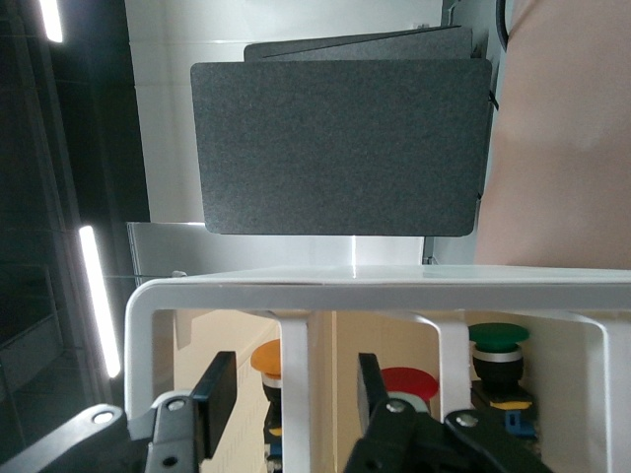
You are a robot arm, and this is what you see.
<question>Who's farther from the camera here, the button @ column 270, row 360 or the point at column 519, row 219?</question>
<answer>point at column 519, row 219</answer>
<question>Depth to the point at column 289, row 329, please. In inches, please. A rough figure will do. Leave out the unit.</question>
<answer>6</answer>
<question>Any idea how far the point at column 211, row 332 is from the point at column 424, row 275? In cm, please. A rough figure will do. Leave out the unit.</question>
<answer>13</answer>
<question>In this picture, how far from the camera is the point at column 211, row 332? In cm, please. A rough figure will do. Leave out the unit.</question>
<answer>22</answer>
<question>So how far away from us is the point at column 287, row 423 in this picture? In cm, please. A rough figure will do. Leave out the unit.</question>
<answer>16</answer>
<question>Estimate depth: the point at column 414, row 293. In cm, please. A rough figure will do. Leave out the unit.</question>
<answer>15</answer>
